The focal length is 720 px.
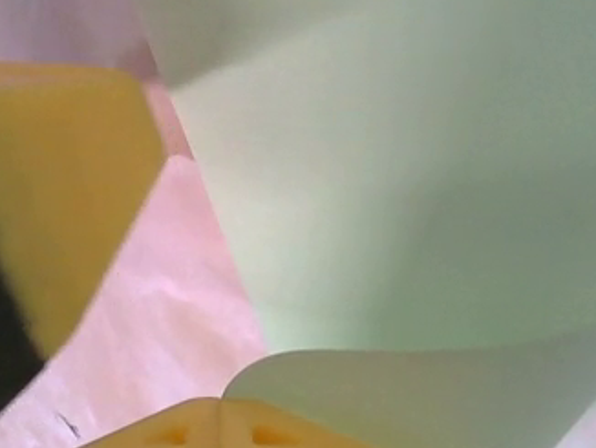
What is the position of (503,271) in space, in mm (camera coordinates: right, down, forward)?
(28, 6, 104)

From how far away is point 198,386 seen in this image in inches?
6.52

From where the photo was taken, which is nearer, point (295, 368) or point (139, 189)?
point (139, 189)

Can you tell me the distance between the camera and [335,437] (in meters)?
0.081

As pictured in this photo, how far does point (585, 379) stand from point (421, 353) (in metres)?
0.025

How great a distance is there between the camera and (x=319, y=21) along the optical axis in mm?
106

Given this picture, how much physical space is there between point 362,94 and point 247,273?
4.7 cm

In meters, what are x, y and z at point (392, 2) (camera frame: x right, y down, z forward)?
(0.013, -0.030, 0.098)

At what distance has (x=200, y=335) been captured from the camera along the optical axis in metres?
0.158

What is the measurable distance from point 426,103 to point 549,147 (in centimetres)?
1.7

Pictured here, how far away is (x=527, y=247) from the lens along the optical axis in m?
0.100

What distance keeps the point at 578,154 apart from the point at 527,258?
17 mm

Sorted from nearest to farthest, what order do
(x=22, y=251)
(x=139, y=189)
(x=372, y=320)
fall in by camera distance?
(x=22, y=251) < (x=139, y=189) < (x=372, y=320)

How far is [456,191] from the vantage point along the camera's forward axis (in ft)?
0.341

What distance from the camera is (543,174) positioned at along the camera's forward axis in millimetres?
95

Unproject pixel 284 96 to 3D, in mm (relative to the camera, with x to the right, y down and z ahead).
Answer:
(-2, -21, 116)

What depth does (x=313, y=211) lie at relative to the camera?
122 millimetres

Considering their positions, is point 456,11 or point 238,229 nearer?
point 456,11

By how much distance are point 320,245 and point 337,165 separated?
0.63 inches

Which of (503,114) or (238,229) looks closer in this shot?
(503,114)

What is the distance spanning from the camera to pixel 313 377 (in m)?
0.135

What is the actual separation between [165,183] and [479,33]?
74mm

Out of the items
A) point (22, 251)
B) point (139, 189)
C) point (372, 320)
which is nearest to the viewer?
point (22, 251)
